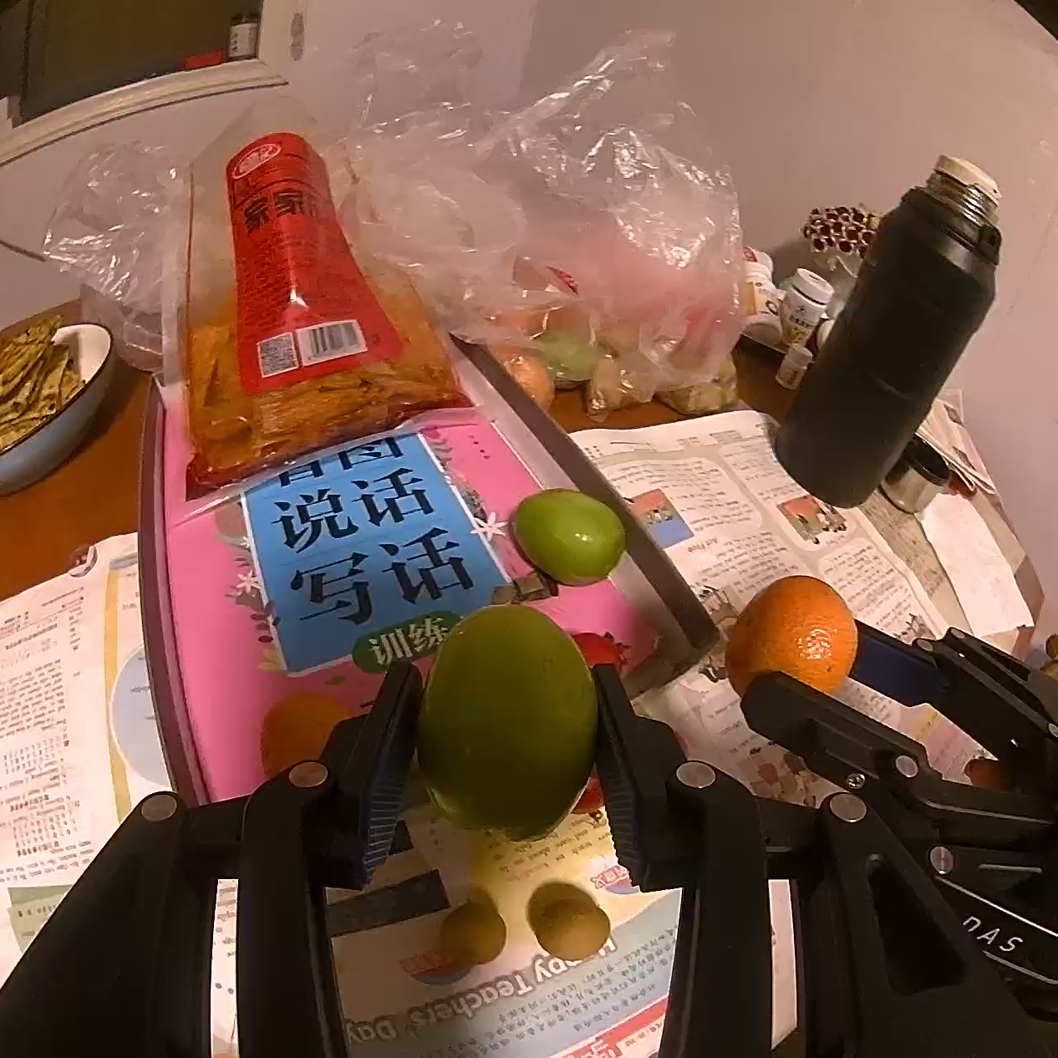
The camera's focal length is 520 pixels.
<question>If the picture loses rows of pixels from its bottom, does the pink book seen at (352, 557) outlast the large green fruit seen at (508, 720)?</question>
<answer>Yes.</answer>
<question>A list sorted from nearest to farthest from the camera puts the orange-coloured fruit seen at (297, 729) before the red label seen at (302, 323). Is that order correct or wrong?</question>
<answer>Correct.</answer>
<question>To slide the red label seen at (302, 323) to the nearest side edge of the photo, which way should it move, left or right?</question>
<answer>Left.</answer>
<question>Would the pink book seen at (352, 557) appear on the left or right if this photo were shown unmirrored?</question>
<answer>Left.</answer>
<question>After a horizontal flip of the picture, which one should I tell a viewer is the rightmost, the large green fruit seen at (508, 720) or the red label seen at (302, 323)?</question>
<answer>The red label.</answer>
